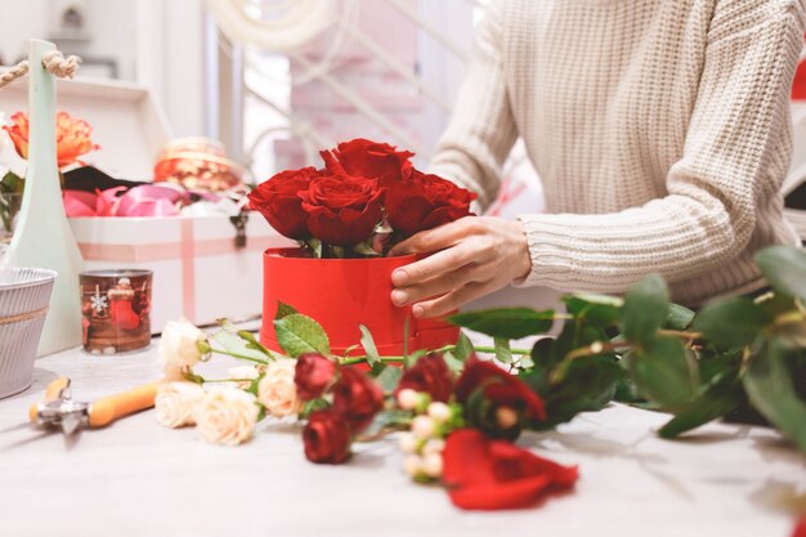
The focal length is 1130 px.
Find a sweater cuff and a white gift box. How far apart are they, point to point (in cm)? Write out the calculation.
Sweater cuff: pixel (546, 254), depth: about 126.2 cm
White gift box: pixel (183, 262), depth: about 142.9 cm
Difference in the image plane: about 43.8 cm
Depth difference = 142.9 - 126.2 = 16.7 cm
Distance = sqrt(difference in the image plane^2 + depth difference^2) = sqrt(43.8^2 + 16.7^2) = 46.9 cm
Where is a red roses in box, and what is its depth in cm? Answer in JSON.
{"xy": [359, 201], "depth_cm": 102.1}
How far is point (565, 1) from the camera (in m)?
1.632
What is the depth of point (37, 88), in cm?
127.6
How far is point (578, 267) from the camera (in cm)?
129.7
